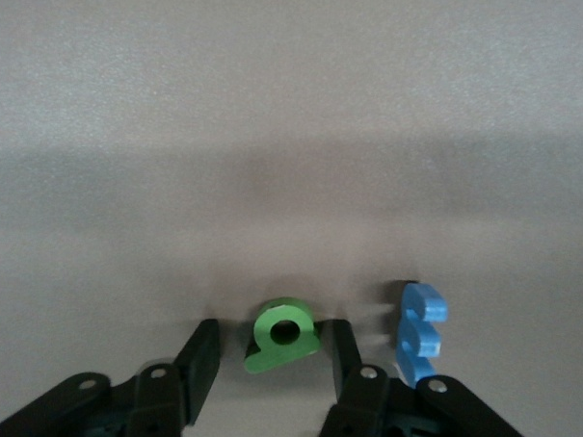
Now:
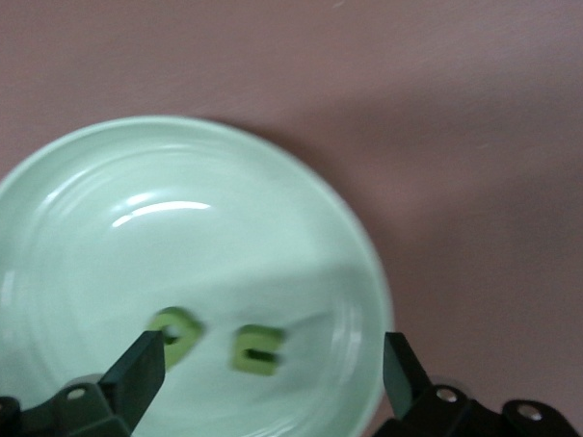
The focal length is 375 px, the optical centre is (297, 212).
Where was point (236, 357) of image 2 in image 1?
out of view
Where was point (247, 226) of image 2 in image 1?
out of view
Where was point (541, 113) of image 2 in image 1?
out of view
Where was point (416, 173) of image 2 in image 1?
out of view
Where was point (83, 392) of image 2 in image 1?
on the gripper
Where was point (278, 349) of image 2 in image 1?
out of view
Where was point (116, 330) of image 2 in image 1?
out of view
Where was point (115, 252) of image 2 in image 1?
out of view
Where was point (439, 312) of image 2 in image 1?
out of view
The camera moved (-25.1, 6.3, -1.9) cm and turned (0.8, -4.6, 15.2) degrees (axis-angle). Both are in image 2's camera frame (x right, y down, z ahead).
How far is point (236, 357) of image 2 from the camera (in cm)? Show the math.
In image 1: out of view, so can't triangulate
Estimated depth: about 18.8 cm
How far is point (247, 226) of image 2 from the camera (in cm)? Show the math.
In image 1: out of view, so can't triangulate
Estimated depth: about 18.1 cm
